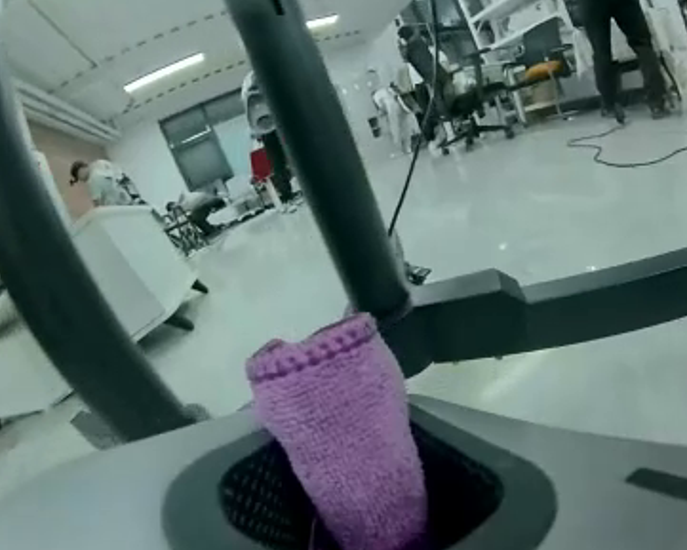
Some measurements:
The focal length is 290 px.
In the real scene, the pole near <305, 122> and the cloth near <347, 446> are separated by 7.1 inches, point to point.
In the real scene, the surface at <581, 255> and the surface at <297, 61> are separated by 19.7 inches, point to point.
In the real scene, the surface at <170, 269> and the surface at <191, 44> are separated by 189.5 inches, point to point.
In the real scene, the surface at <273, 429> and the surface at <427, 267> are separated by 22.4 inches, point to point.
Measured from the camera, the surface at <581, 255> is 15.6 inches away.
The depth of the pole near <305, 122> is 6.9 inches.
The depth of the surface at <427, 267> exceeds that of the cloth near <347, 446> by 21.0 inches.
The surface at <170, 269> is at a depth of 36.7 inches.
